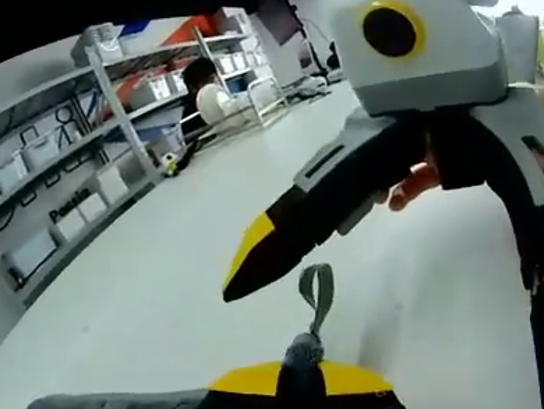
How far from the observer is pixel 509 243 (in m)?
0.151

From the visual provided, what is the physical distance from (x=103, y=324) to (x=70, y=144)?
271.9 centimetres

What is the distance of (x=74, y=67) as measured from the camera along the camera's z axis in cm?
234.7

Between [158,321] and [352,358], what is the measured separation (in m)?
0.207

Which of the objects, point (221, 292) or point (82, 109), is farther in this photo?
point (82, 109)

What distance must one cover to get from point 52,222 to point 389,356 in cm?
275.7

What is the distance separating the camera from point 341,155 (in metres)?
0.147

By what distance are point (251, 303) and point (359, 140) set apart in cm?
15.5

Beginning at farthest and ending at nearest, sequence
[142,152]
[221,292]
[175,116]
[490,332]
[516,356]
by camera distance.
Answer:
1. [175,116]
2. [142,152]
3. [221,292]
4. [490,332]
5. [516,356]

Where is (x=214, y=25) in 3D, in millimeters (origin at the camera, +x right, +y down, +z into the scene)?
(-1081, -3187, 4507)

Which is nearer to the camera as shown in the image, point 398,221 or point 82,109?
point 398,221

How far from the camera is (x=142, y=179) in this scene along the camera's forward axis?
7.587 ft

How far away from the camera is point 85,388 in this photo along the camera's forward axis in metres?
0.215

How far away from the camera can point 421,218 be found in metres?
0.225

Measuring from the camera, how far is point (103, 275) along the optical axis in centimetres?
49.0

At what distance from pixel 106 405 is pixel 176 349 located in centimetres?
8.2

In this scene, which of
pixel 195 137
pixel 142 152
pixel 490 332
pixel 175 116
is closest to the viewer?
pixel 490 332

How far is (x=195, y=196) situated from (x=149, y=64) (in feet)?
10.469

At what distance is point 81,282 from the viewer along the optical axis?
53.5 centimetres

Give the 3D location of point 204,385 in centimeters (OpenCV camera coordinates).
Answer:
(-4.9, 12.2, 17.2)

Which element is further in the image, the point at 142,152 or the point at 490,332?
the point at 142,152

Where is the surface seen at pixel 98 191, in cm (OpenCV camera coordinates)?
(-150.0, -14.0, 223.6)

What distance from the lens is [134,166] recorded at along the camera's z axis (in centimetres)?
267.1
